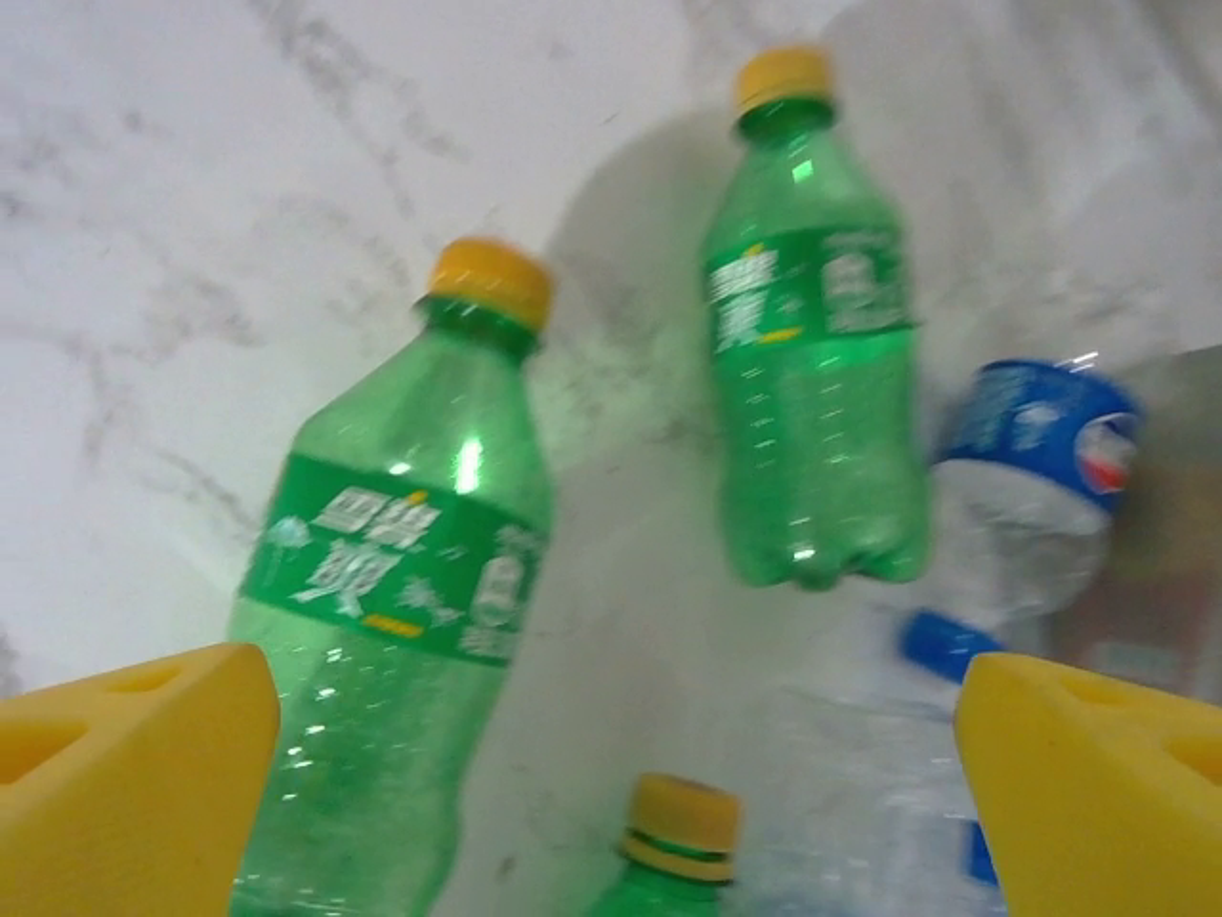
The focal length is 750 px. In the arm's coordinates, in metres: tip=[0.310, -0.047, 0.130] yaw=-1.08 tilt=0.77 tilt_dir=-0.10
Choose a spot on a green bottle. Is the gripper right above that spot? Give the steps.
Green bottle: pixel (390, 631)
Where the gripper would land: (474, 630)
Error right in the image: about -0.016 m
Error up in the image: about 0.000 m
Image right, in the arm's axes = (cos(yaw), sin(yaw)) = (cos(-1.08), sin(-1.08)) = (0.471, -0.882)
Image up, in the arm's axes = (-sin(yaw), cos(yaw)) = (0.882, 0.471)
Move = error right * image right + error up * image up = -0.016 * (0.471, -0.882) + 0.000 * (0.882, 0.471) = (-0.008, 0.014) m
Goal = tip + move = (0.310, -0.047) + (-0.008, 0.014) = (0.302, -0.033) m
Length of the move = sqrt((-0.008)^2 + 0.014^2) = 0.016 m
Lined up (within 0.02 m)? 0.016 < 0.02, so yes
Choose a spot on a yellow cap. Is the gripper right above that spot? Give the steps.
Yellow cap: pixel (680, 830)
Where the gripper would land: (474, 630)
Error right in the image: about 0.063 m
Error up in the image: about -0.056 m
Image right, in the arm's axes = (cos(yaw), sin(yaw)) = (cos(-1.08), sin(-1.08)) = (0.471, -0.882)
Image up, in the arm's axes = (-sin(yaw), cos(yaw)) = (0.882, 0.471)
Move = error right * image right + error up * image up = 0.063 * (0.471, -0.882) + (-0.056) * (0.882, 0.471) = (-0.020, -0.082) m
Goal = tip + move = (0.310, -0.047) + (-0.020, -0.082) = (0.290, -0.129) m
Length of the move = sqrt((-0.020)^2 + (-0.082)^2) = 0.084 m
Lined up (within 0.02 m)? 0.084 >= 0.02, so no
